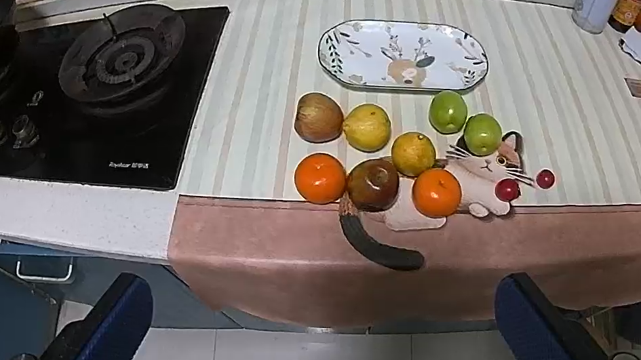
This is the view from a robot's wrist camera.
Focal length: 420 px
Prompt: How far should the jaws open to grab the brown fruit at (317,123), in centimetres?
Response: 6.5 cm

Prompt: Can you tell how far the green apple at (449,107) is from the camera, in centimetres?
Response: 56.5 cm

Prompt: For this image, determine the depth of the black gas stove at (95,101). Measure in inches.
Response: 23.9 in

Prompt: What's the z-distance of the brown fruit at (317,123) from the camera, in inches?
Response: 22.0 in

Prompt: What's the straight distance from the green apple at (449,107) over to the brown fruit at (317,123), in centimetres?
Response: 18.7 cm

